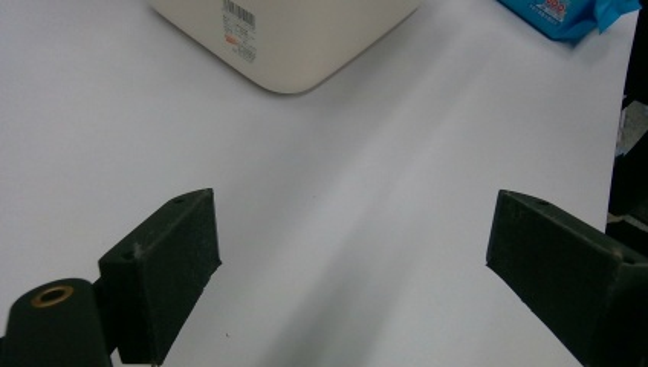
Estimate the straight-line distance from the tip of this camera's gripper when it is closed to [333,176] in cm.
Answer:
10.6

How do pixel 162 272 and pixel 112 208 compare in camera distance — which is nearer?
pixel 162 272

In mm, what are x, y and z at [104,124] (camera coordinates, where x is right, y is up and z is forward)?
(-137, 37, 206)

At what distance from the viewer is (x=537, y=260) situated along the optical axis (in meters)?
0.07

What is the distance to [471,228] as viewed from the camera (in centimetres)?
21.8

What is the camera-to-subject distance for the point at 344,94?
0.852 feet

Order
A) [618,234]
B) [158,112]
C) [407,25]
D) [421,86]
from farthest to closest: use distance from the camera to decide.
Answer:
[618,234] → [407,25] → [421,86] → [158,112]

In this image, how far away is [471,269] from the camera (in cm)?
20.3

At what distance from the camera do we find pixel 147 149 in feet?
0.67

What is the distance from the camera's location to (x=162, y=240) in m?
0.07

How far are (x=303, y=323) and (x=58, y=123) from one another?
0.19 m

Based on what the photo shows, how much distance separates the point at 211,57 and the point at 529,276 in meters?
0.25

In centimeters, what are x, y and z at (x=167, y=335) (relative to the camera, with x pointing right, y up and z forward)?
(-3.4, -3.3, 7.2)

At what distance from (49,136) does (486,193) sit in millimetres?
283

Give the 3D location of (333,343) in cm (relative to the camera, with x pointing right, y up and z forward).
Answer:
(0.5, -8.1, 16.7)

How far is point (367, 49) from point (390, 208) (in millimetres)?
155

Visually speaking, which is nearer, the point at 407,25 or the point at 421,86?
the point at 421,86

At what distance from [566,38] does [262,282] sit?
16.21 inches

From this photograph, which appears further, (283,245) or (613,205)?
(613,205)

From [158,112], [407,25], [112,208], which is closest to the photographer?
[112,208]

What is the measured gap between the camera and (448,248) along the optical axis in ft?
0.68

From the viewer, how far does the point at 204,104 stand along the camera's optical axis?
22.9 cm

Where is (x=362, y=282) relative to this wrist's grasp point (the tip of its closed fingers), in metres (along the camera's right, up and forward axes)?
(0.012, -0.048, 0.073)

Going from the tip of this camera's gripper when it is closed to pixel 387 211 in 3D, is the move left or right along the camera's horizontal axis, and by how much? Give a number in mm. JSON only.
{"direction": "right", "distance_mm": 31}

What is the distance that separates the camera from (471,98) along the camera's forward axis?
0.28 metres

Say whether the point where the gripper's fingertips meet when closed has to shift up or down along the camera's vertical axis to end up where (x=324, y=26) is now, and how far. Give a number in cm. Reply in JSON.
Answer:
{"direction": "up", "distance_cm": 9.6}

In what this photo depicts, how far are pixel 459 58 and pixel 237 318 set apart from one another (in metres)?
0.29
